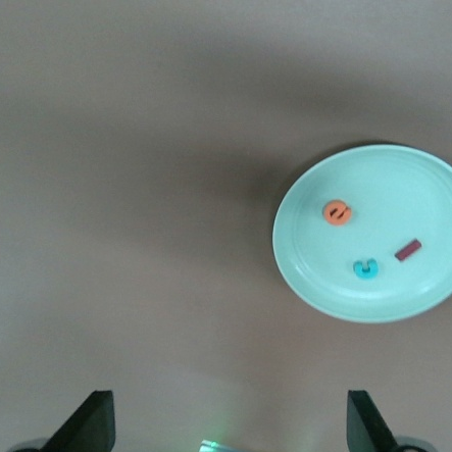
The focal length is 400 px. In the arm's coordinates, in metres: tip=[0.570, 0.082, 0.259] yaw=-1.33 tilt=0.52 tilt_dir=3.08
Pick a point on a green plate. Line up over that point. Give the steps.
Green plate: pixel (438, 195)
Going straight down, the gripper lands at: (290, 165)
Offset right in the picture ≈ 0.139 m
Offset up in the picture ≈ -0.021 m
Picture right, in the arm's axes = (cos(yaw), sin(yaw)) = (cos(-1.33), sin(-1.33)) = (0.238, -0.971)
Picture up, in the arm's axes = (-sin(yaw), cos(yaw)) = (0.971, 0.238)
Move = offset right · picture right + offset up · picture up = 0.139 · (0.238, -0.971) + (-0.021) · (0.971, 0.238) = (0.013, -0.140) m
Target = tip + move = (0.570, 0.082) + (0.013, -0.140) = (0.583, -0.058) m
Distance to move = √(0.013² + (-0.140)²) = 0.141 m
Lined up to begin with (within 0.02 m)? 0.141 ≥ 0.02, so no
